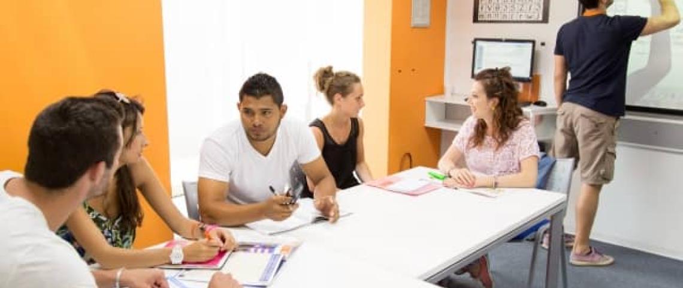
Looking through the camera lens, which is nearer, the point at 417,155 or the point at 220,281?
the point at 220,281

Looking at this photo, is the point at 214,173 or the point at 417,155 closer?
the point at 214,173

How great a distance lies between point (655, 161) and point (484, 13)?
153 cm

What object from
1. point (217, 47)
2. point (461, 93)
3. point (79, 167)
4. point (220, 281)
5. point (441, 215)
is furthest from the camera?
point (461, 93)

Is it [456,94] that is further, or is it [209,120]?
[456,94]

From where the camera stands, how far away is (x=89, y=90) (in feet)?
9.15

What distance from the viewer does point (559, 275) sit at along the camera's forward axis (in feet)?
10.8

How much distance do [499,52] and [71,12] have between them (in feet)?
9.27

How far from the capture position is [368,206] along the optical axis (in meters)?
2.39

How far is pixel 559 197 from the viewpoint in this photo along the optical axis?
2586mm

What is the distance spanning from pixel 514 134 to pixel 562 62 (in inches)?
42.0

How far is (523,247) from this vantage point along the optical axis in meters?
3.90

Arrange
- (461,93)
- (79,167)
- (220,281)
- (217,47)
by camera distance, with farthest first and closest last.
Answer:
(461,93) → (217,47) → (220,281) → (79,167)

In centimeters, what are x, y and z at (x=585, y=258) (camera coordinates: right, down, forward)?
(143, 67, 359)

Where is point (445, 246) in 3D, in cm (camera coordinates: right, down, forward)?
(33, 33, 197)

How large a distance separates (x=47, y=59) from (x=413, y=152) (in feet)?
9.07

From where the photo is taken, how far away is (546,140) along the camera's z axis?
412 centimetres

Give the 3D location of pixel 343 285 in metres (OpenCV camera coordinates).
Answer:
(0.01, 0.38, 1.64)

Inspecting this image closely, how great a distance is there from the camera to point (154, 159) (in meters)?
3.06

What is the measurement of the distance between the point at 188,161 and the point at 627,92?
2784 millimetres

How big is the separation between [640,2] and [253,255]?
3055 millimetres

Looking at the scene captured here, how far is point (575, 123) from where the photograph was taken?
3598 millimetres

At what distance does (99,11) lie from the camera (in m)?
2.75
